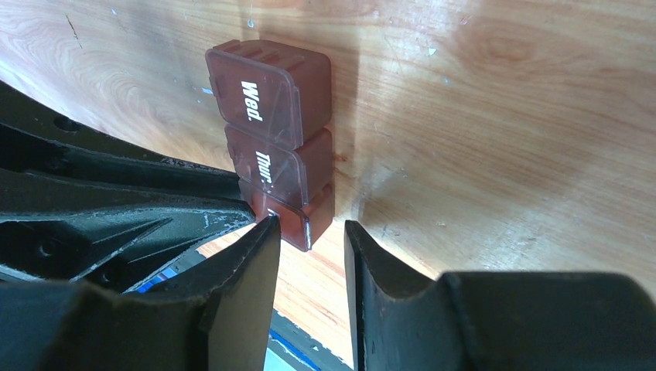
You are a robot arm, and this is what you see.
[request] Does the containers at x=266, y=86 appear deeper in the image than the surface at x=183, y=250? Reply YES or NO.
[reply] NO
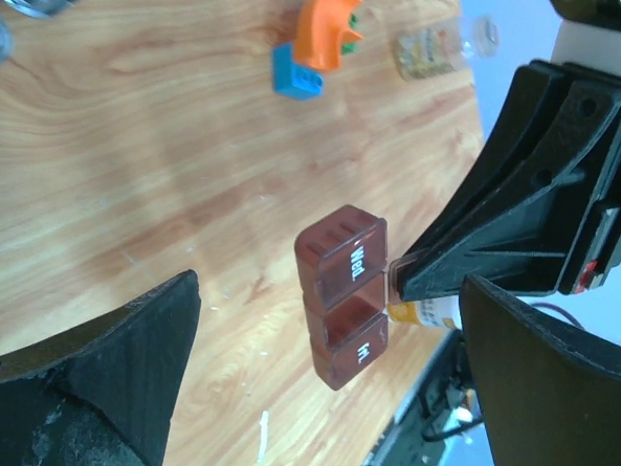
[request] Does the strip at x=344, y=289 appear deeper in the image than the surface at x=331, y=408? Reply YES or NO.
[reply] NO
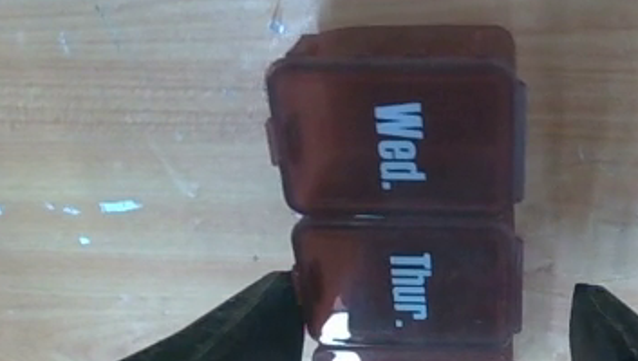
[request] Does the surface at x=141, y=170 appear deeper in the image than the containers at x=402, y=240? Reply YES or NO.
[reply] YES
